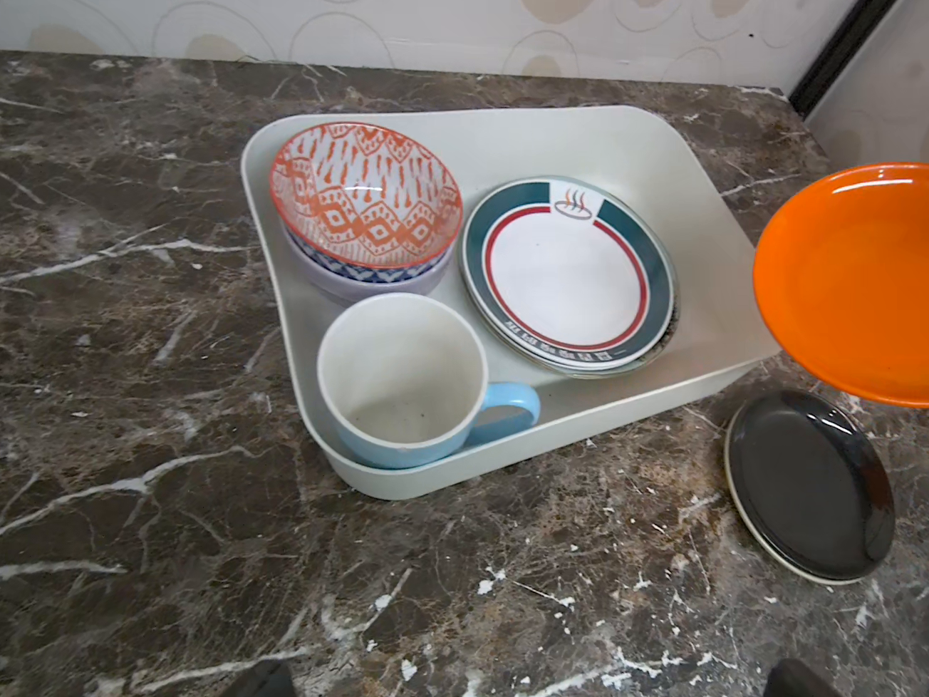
[request] Can you estimate how wide the green-rimmed plate near (567, 271) actually is in cm?
[reply] 18.4
[request] Depth comparison between the red-white patterned bowl near (363, 191) and the orange plate near (914, 321): which is farther?
[reply] red-white patterned bowl
[request] What's the z-distance of the green-rimmed plate near (567, 271) from the camera in cm?
[reply] 41.2
